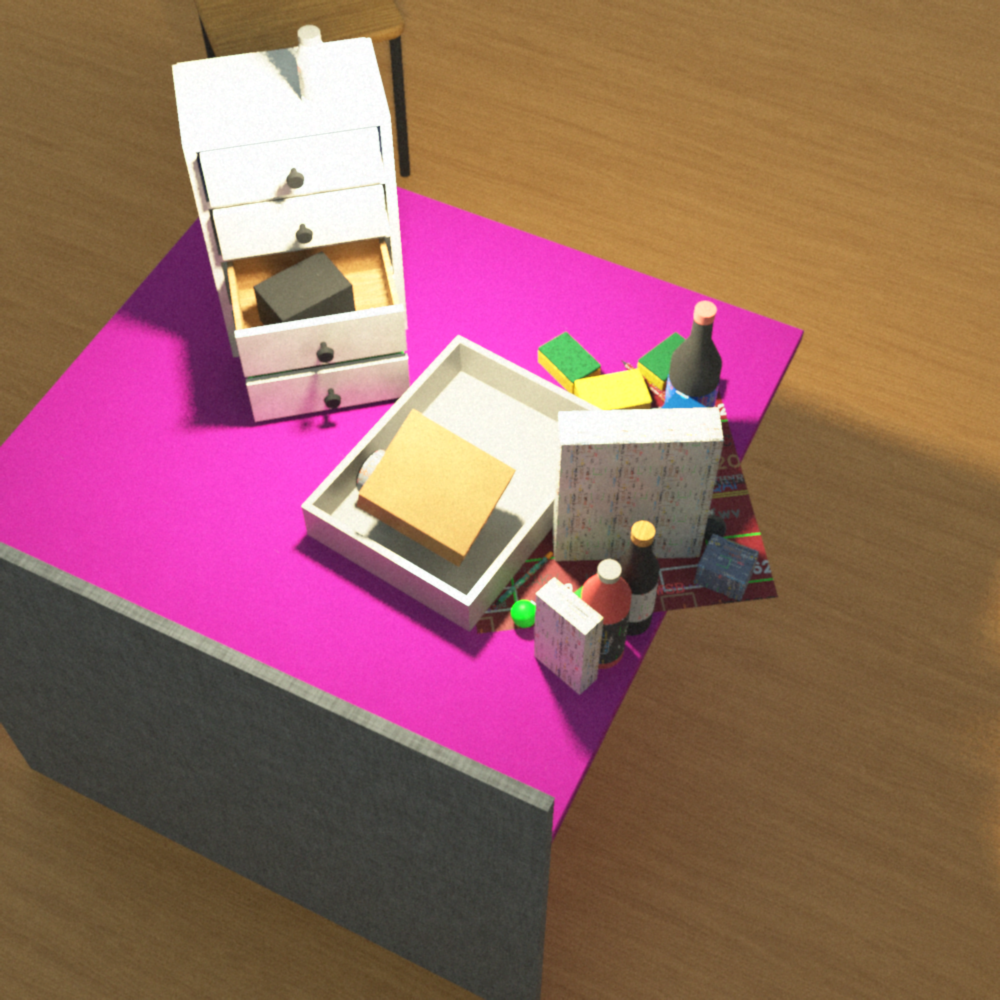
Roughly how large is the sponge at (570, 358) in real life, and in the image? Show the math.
Real size ≈ 6.9 cm
Edge pixels: (554, 376), (582, 347)
Size in the image = √((582 - 554)² + (376 - 347)²) = 40 px
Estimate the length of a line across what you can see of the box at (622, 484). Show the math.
Real size ≈ 22.0 cm
Edge pixels: (555, 486), (714, 482)
Size in the image = √((714 - 555)² + (486 - 482)²) = 159 px
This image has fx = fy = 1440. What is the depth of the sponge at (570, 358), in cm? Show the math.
Distance from the camera = focal length · real size / size in the image = 1440 · 6.9 / 40 = 248.4 cm
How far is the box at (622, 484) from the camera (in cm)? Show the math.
Distance from the camera = focal length · real size / size in the image = 1440 · 22.0 / 159 = 199.2 cm
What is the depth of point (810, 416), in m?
3.26
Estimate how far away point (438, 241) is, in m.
2.53
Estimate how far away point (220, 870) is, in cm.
266.2
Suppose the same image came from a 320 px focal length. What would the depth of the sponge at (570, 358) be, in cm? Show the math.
Distance from the camera = focal length · real size / size in the image = 320 · 6.9 / 40 = 55.2 cm
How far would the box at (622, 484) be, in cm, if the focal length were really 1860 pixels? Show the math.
Distance from the camera = focal length · real size / size in the image = 1860 · 22.0 / 159 = 257.4 cm
